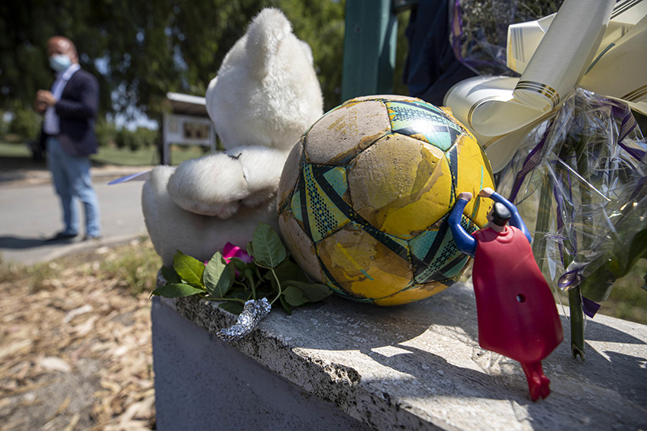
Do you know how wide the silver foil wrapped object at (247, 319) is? Around 2 cm across.
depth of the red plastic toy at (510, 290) The camera is 36 cm from the red plastic toy at (510, 290).
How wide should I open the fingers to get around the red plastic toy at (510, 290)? I'd say 6 cm.
